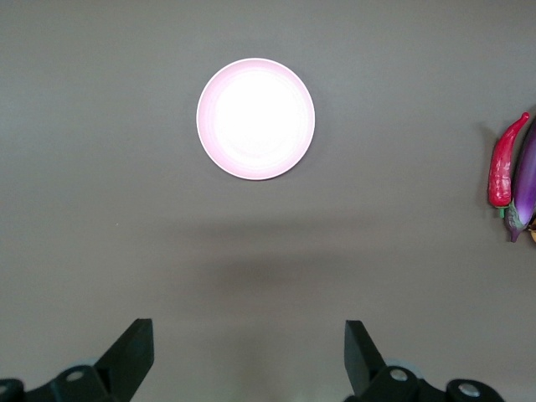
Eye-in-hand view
the plate - width	20 centimetres
Euclidean distance the red chili at (499,188) to the eggplant at (520,211)	5 centimetres
